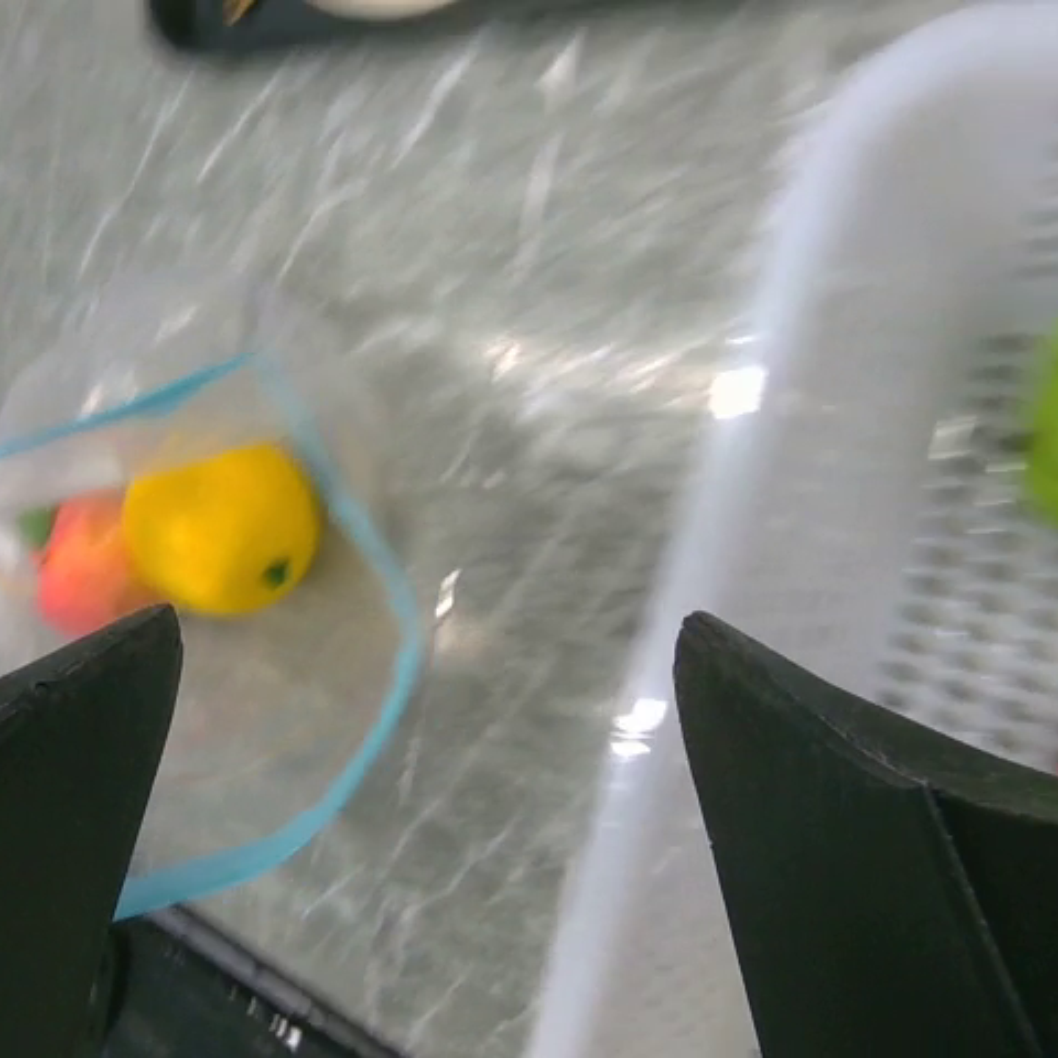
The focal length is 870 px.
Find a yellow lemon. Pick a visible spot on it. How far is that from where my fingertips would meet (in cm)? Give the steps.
Where the fingertips would meet: at (420, 631), depth ≈ 14.9 cm
Yellow lemon: at (221, 530), depth ≈ 33.9 cm
Ahead = object depth − fingertip depth = 33.9 − 14.9 = 19.0 cm
Right of the fingertips ≈ -8.5 cm
Down from the fingertips ≈ -1.6 cm
Distance = √(ahead² + right² + down²) = √(19.0² + (-8.5)² + (-1.6)²) = 20.9 cm
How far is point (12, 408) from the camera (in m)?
0.52
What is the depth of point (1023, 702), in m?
0.26
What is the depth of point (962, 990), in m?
0.07
